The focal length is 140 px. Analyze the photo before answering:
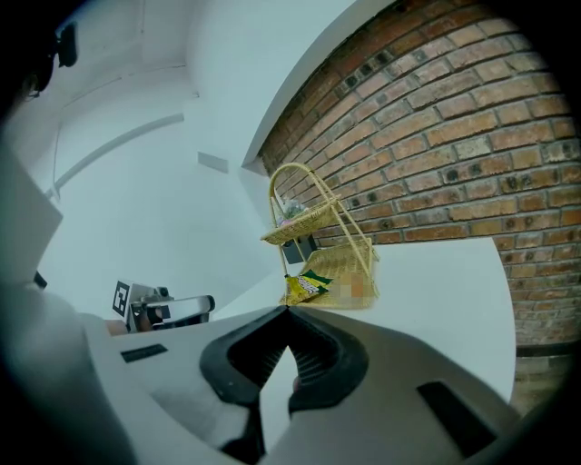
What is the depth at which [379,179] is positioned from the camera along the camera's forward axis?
1.390 feet

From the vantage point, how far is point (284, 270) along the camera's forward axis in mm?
372

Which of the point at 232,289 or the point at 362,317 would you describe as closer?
the point at 362,317

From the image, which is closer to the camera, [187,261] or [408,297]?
[408,297]

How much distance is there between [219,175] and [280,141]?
0.474 m

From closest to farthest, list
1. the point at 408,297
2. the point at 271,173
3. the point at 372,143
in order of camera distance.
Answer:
the point at 408,297 → the point at 372,143 → the point at 271,173

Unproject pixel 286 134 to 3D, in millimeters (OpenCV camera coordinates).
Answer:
(-27, -534, 620)

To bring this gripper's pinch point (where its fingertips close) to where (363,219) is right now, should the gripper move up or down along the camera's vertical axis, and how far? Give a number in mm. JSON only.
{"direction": "up", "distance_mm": 130}

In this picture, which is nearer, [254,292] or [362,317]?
[362,317]

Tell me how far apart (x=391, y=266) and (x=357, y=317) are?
17.3 centimetres

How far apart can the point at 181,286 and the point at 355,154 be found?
1116 mm

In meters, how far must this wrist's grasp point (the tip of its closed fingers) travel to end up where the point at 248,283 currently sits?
0.835

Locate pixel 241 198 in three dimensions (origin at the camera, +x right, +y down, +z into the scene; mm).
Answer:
(-337, -264, 884)

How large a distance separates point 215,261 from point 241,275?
18.9 cm

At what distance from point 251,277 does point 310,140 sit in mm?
848

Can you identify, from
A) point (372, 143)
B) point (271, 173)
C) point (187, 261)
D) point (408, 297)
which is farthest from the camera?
point (271, 173)

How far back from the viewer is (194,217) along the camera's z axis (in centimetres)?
74.9

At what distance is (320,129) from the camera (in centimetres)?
48.3

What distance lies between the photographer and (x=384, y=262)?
0.345 metres

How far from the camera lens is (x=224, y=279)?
2.601 feet

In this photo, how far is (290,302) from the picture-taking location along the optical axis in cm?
29.1

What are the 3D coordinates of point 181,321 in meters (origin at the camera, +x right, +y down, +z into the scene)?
(-0.159, 0.121, 0.148)

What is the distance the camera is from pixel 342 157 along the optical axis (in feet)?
1.598

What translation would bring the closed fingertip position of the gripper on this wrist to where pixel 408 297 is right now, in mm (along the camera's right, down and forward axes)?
(238, 66, 105)

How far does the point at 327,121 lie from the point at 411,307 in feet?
2.126

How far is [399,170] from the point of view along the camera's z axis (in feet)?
1.173

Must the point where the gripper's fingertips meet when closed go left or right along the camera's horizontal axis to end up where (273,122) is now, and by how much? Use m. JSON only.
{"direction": "left", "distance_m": 0.080}
